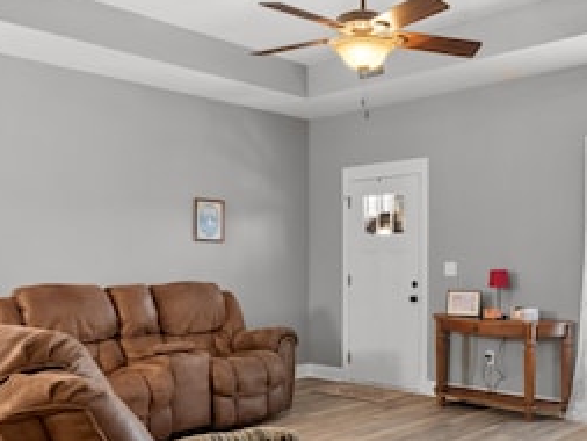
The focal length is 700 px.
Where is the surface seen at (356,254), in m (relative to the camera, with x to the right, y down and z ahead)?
(0.63, 0.33, 6.66)

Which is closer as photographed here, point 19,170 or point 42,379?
point 42,379

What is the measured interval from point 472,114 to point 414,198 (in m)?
0.90

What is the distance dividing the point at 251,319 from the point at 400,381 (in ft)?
5.09

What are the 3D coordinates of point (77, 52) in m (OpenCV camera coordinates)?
(-1.46, -1.16, 5.22)

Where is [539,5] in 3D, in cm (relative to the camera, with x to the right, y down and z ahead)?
(167, -144, 459)

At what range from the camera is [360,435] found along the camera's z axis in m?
4.59

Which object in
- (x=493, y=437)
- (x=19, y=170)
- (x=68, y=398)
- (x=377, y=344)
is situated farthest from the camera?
(x=377, y=344)

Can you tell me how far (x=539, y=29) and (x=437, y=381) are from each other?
8.98 ft

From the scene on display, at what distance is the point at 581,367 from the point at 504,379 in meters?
0.70

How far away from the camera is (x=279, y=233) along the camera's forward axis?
22.9 ft

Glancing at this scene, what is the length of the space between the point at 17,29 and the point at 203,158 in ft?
6.59

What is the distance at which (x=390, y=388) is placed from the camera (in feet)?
20.2

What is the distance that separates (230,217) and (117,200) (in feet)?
3.62

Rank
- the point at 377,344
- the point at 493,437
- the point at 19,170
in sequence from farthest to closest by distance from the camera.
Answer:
1. the point at 377,344
2. the point at 19,170
3. the point at 493,437

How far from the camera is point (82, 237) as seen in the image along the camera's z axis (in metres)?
5.68

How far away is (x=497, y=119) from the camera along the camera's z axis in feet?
18.0

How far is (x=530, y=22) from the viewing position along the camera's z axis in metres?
4.62

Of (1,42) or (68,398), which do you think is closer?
(68,398)

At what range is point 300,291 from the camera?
7.17 metres

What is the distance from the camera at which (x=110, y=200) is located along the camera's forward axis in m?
5.85

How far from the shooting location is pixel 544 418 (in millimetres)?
4836
